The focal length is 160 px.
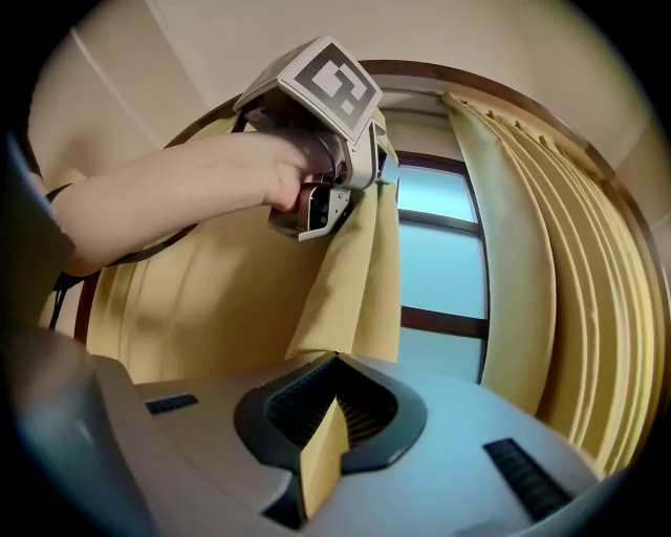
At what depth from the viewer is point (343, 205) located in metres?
0.15

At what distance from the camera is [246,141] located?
86mm

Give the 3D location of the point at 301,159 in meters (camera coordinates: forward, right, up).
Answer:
(0.113, -0.029, 0.088)

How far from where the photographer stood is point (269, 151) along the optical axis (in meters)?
0.10

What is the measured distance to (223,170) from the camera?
0.284 ft

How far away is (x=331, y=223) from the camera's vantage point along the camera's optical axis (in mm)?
155

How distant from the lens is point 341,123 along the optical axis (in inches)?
3.43

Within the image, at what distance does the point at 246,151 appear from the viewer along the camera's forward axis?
89mm

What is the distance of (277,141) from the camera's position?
9.6 centimetres

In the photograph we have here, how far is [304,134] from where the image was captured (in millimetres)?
103
